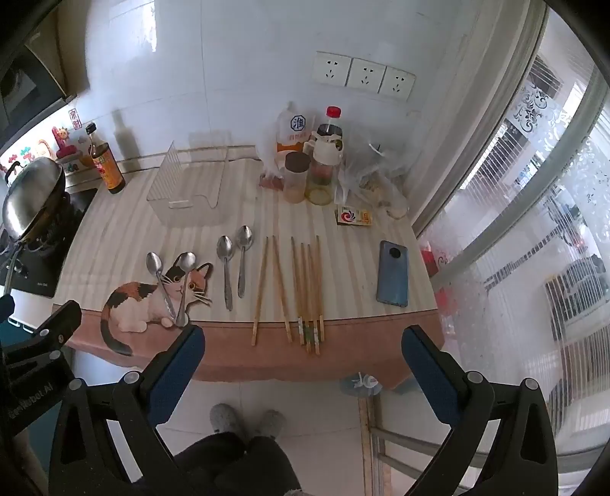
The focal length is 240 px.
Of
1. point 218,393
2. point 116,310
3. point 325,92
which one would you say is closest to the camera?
point 116,310

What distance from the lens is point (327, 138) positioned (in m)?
0.416

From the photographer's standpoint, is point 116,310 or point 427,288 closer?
point 116,310

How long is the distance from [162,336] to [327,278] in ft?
1.065

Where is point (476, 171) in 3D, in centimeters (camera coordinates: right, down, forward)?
(43.0, -21.3, 44.3)

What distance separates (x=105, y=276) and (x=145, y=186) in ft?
0.862

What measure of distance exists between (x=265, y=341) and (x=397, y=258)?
32.5 cm

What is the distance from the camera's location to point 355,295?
0.435 metres

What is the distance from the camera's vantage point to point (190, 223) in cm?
44.0

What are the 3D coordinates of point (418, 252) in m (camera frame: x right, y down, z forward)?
(0.271, -0.009, 0.513)

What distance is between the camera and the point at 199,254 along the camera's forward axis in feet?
1.401

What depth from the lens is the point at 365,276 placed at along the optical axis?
45.8 cm

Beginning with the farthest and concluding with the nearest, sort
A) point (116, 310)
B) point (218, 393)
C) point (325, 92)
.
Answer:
1. point (218, 393)
2. point (325, 92)
3. point (116, 310)

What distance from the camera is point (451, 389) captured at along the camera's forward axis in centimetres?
6.4

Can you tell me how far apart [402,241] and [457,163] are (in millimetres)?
256

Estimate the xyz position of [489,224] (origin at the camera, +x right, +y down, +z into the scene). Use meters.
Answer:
(0.430, -0.074, 0.419)

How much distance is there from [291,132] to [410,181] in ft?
1.261

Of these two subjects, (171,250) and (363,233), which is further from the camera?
(363,233)

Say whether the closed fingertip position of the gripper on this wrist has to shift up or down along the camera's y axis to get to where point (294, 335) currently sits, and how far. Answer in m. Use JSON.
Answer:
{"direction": "down", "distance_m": 0.098}

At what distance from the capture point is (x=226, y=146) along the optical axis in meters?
0.541

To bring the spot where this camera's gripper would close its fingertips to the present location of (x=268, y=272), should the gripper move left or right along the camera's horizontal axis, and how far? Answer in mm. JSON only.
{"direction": "left", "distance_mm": 68}

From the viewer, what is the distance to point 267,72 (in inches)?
14.88

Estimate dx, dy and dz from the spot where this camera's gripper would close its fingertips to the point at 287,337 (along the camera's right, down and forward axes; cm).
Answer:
(-3.1, 9.9, 25.0)

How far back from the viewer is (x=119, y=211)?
44.3cm

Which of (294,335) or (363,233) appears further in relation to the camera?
(363,233)

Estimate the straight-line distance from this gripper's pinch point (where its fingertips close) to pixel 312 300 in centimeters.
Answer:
29.2

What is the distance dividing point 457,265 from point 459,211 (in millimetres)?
146
